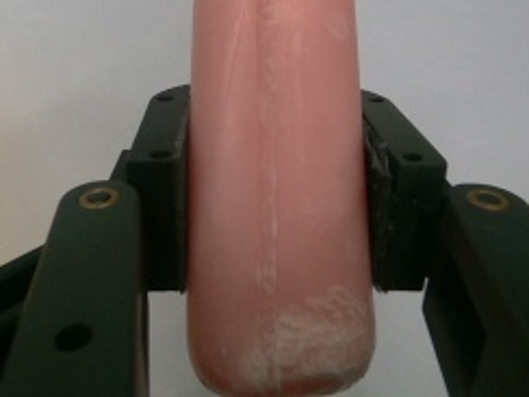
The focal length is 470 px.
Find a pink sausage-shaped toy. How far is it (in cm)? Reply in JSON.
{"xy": [278, 257], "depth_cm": 7.5}
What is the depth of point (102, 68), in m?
0.20
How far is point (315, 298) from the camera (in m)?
0.07
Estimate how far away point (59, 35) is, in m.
0.21
